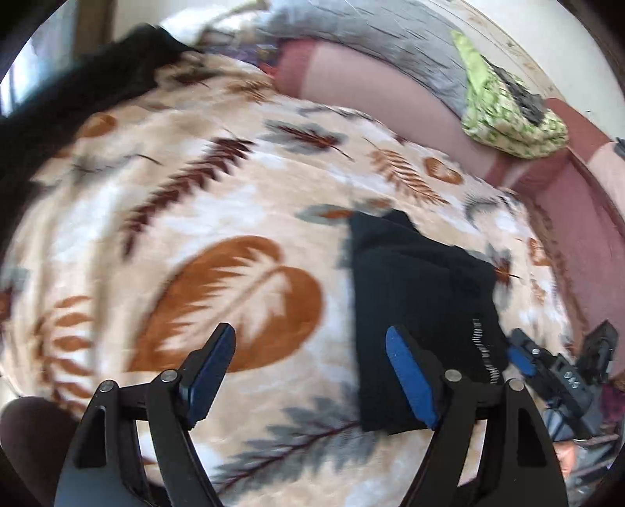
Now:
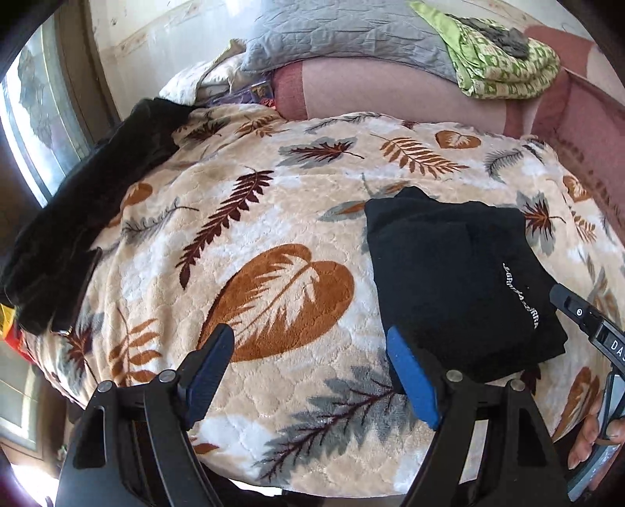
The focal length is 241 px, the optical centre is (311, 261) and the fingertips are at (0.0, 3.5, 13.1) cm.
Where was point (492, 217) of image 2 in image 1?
[473, 268]
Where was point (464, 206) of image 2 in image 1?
[448, 250]
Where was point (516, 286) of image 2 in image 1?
[483, 343]
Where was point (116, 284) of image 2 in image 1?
[49, 235]
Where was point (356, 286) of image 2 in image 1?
[328, 307]
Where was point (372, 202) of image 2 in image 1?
[359, 216]
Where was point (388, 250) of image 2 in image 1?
[371, 276]
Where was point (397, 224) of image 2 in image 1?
[386, 251]
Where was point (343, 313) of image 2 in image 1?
[309, 336]
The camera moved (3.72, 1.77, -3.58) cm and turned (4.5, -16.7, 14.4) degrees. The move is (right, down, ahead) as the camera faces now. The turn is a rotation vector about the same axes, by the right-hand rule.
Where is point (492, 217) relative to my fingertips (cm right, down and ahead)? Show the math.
Same point in image 1: (473, 268)
Lens distortion: large, but it has little effect on this depth
Corrected for the turn = (473, 268) rotated by (-4.5, 16.7, -14.4) degrees = (601, 228)
Shift in x = 601 − 492 = 109 px
Pixels from centre = 601 − 311 = 290 px
Depth = (focal length × move right − pixels from centre × move ahead) ÷ shift = (241 × 3.72 − 290 × (-3.58)) ÷ 109 = (896.52 − (-1038.2)) ÷ 109 = 1934.72 ÷ 109 = 17.7 cm
Right of the camera ≈ 17.1 cm
Down from the camera ≈ -4.3 cm
From the fingertips = (right, down, depth) − fingertips = (17.1, -4.3, 17.7) − (0.0, 3.5, 13.1) = (17.1, -7.8, 4.6) cm
If I closed now, would that point be between the fingertips? no
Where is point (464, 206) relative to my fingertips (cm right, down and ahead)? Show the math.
Same point in image 1: (448, 250)
Lens distortion: large, but it has little effect on this depth
Corrected for the turn = (448, 250) rotated by (-4.5, 16.7, -14.4) degrees = (554, 216)
Shift in x = 554 − 464 = 90 px
Pixels from centre = 554 − 311 = 243 px
Depth = (focal length × move right − pixels from centre × move ahead) ÷ shift = (241 × 3.72 − 243 × (-3.58)) ÷ 90 = (896.52 − (-869.94)) ÷ 90 = 1766.46 ÷ 90 = 19.6 cm
Right of the camera ≈ 15.0 cm
Down from the camera ≈ -5.4 cm
From the fingertips = (right, down, depth) − fingertips = (15.0, -5.4, 19.6) − (0.0, 3.5, 13.1) = (15.0, -8.9, 6.5) cm
If I closed now, would that point be between the fingertips? no
